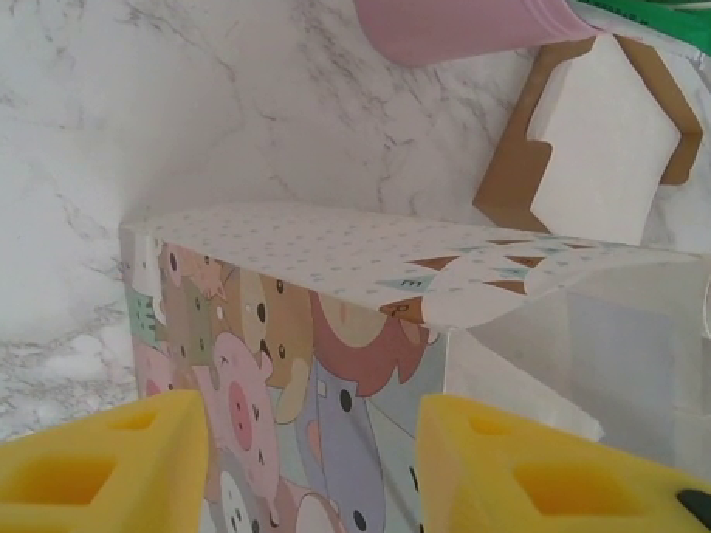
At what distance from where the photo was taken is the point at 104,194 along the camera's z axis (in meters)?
0.34

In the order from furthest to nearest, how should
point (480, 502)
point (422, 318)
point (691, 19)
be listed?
point (691, 19), point (422, 318), point (480, 502)

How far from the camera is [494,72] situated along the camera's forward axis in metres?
0.52

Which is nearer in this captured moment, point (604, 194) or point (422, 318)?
point (422, 318)

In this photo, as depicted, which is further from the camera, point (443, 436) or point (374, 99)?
point (374, 99)

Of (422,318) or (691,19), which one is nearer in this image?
(422,318)

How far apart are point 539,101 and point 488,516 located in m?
0.51

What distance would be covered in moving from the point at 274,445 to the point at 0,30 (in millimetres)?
252

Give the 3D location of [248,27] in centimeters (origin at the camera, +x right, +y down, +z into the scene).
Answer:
(-6.9, -15.4, 37.6)

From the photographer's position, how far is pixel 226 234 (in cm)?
28.0

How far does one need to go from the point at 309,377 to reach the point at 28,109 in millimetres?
230

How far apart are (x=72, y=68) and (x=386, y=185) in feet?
0.78

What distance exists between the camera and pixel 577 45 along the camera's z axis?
0.52 m

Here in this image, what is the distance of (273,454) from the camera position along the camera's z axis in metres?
0.22

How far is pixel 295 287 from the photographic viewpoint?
0.19 metres

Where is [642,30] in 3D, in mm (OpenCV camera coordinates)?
(148, -122, 316)

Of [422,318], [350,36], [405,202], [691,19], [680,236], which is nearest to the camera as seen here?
[422,318]

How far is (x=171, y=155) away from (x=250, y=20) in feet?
0.34

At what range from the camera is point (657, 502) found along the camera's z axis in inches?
2.56

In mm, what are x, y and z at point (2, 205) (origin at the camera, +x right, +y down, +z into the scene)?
(-188, -32, 305)

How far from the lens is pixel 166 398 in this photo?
85mm

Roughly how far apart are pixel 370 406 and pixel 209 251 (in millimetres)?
117

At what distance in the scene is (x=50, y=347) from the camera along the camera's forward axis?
331 mm
